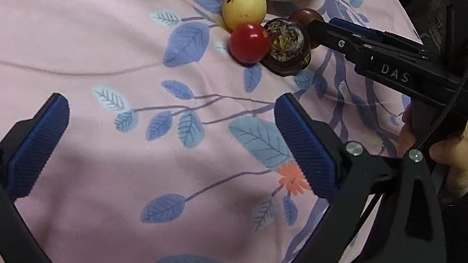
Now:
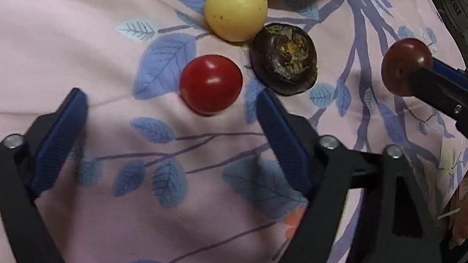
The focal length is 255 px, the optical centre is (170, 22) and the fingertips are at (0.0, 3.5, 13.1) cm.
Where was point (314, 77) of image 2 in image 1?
[304, 65]
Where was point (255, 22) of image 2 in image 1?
[254, 17]
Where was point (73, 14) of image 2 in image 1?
[115, 2]
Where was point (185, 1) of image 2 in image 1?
[199, 2]
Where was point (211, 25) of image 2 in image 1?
[224, 18]
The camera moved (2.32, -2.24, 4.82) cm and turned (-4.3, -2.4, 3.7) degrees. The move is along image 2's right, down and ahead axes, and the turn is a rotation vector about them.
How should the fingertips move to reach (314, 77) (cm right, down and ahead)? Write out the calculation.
Match in image 1: (304, 65)
Lens distortion: too large to triangulate
Estimated depth ≈ 14.0 cm
Right of the camera ≈ 9.1 cm
Down from the camera ≈ 3.5 cm
Offset = (right, down, depth) - fingertips = (9.1, 3.5, 14.0) - (0.0, 3.5, 13.1) = (9.1, 0.0, 0.9) cm
Would the fingertips close on that exact spot? no
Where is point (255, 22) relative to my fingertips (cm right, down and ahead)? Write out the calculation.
Match in image 1: (254, 17)
Lens distortion: small
With the camera's turn undone = (254, 17) rotated by (4.3, 2.4, -3.7) degrees = (265, -8)
Parallax in y = -8 - 22 = -30 px
Pixels from centre = -8 - 22 = -30 px
Depth = (focal length × move down - pixels from centre × move ahead) / parallax = (255 × (-2.24) - (-30) × 4.82) / (-30) = (-571.2 - (-144.6)) / (-30) = -426.6 / (-30) = 14.2 cm
Right of the camera ≈ 4.9 cm
Down from the camera ≈ 0.0 cm
Offset = (right, down, depth) - fingertips = (4.9, 0.0, 14.2) - (0.0, 3.5, 13.1) = (4.9, -3.5, 1.1) cm
Would the fingertips close on that exact spot? no
